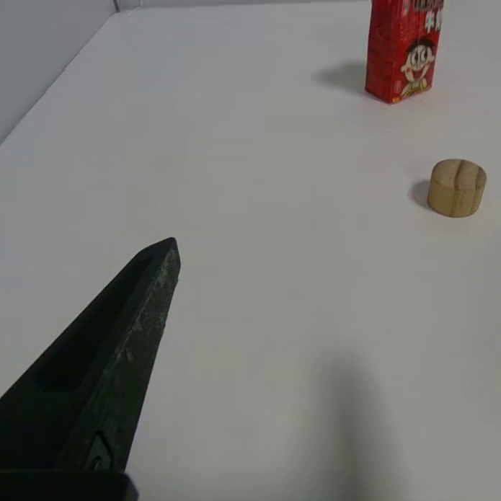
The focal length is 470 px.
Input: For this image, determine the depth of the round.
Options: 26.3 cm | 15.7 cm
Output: 26.3 cm
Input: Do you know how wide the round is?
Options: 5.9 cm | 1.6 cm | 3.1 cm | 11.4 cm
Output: 3.1 cm
